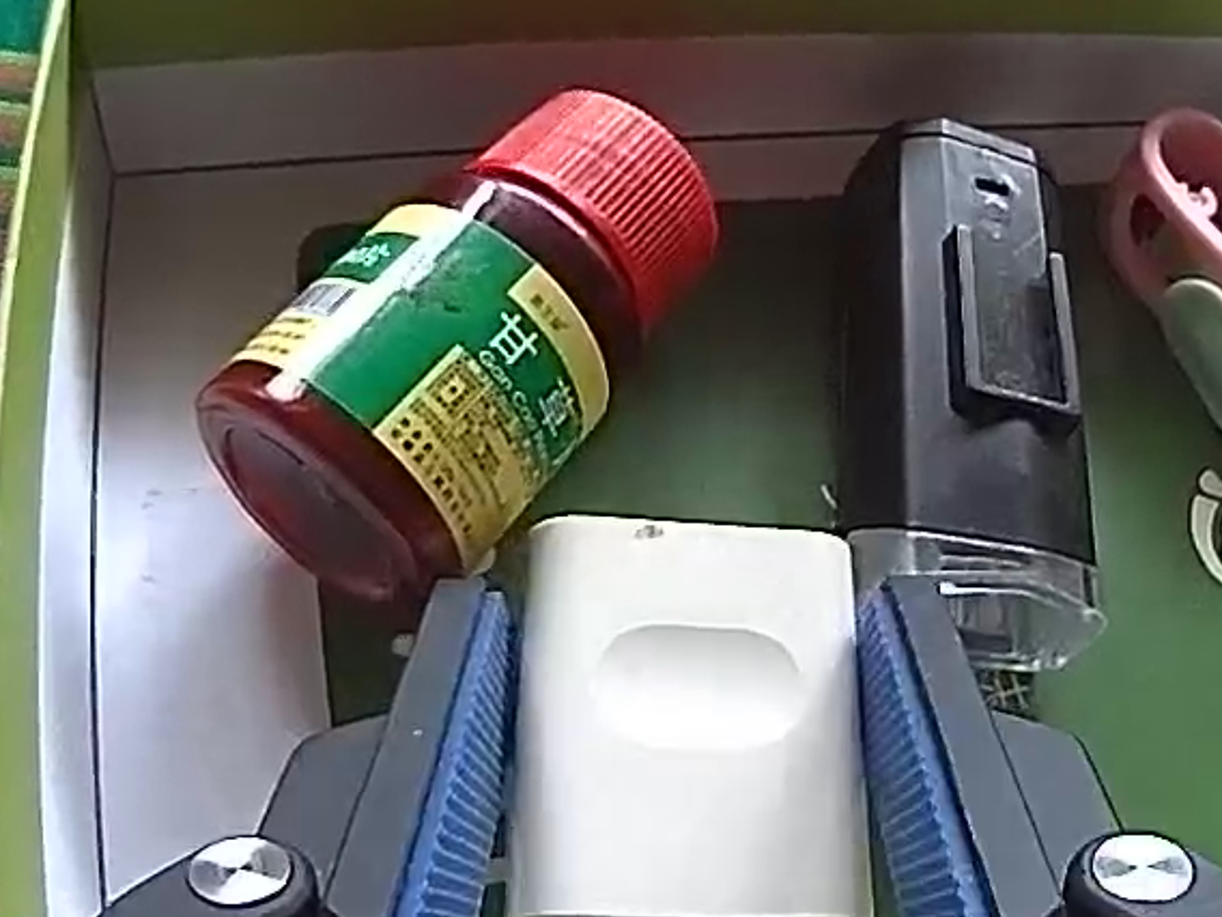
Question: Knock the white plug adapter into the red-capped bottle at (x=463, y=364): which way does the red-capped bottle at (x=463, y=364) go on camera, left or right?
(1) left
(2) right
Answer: 1

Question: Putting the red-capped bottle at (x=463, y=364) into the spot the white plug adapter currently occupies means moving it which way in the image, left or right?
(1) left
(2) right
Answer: 2

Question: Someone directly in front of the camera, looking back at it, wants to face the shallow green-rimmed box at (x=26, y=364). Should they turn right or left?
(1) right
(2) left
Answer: 1

